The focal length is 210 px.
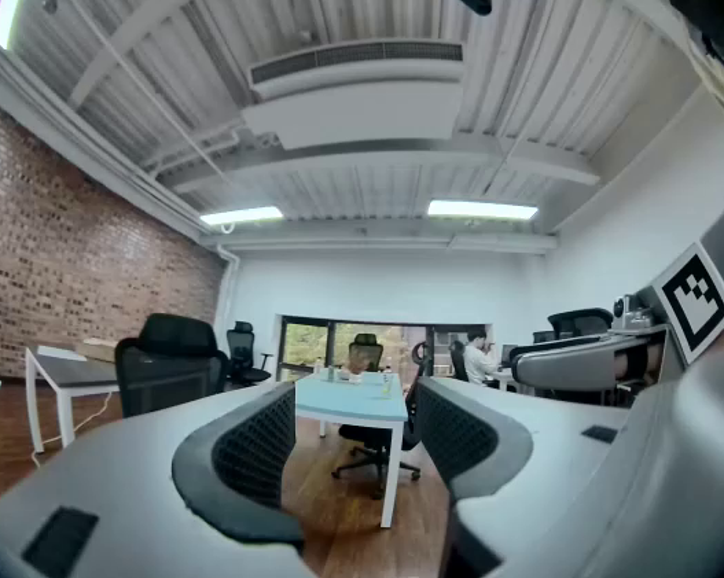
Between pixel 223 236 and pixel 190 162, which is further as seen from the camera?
pixel 223 236

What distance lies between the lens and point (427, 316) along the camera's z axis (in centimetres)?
294.0

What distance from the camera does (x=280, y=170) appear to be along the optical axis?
1.703 m

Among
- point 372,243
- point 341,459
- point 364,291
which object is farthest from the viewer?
point 364,291

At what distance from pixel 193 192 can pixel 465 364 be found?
4.163 metres

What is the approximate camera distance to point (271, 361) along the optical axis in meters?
3.225

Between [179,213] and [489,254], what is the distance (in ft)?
14.873

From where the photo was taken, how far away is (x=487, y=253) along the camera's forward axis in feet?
9.671

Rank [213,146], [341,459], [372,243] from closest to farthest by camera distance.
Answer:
1. [213,146]
2. [341,459]
3. [372,243]

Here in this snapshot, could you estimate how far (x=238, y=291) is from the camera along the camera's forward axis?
339.4 cm

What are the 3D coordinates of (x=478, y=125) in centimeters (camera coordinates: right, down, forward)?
(102.4, -141.7, 136.5)

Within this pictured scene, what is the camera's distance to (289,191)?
2.377 metres

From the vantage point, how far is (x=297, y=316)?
3.206 metres

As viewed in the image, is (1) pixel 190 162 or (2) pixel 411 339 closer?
(1) pixel 190 162

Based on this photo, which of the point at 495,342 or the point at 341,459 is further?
the point at 495,342

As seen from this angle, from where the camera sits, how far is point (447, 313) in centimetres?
290.7

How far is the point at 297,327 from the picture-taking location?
3.452 metres

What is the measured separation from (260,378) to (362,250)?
7.728ft

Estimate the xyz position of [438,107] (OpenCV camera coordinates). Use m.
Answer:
(0.507, -1.183, 1.034)

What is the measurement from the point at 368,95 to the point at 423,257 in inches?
93.37

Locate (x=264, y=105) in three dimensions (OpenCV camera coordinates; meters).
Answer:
(-0.647, -1.206, 1.002)

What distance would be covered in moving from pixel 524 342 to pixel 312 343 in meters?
3.373

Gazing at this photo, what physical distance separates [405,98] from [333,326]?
120.84 inches
